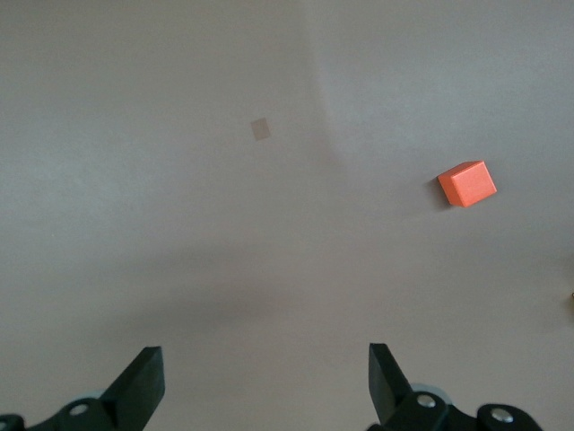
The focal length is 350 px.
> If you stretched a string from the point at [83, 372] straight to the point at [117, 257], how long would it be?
They're about 20.8 cm apart.
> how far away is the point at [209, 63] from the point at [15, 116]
Estimated: 30.8 cm.
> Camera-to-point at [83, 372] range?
It's about 57.2 cm away.
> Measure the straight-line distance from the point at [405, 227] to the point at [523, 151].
Just about 20.3 cm.
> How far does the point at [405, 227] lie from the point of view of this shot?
Maybe 52.7 cm.
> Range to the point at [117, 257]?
I'd say 54.7 cm.
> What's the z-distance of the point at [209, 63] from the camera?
I'd say 50.6 cm.
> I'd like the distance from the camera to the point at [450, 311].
It's 54.1 cm away.
